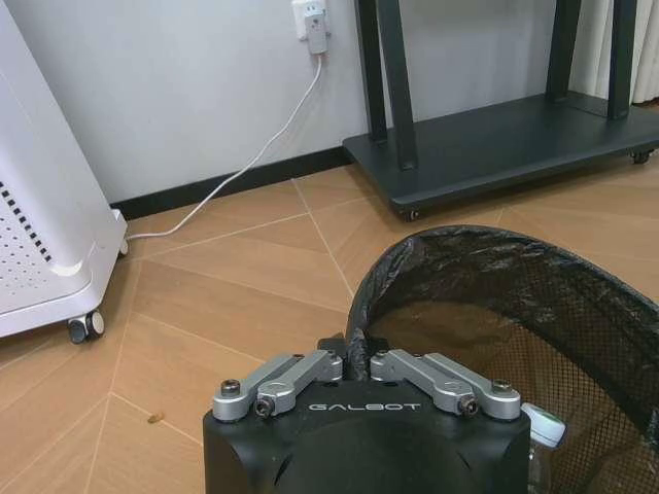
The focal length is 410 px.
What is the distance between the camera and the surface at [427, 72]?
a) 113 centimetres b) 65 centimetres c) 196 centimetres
a) 113 centimetres
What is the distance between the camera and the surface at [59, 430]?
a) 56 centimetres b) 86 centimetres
a) 56 centimetres
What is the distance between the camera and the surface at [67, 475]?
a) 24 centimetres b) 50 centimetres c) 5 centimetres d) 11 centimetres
b) 50 centimetres
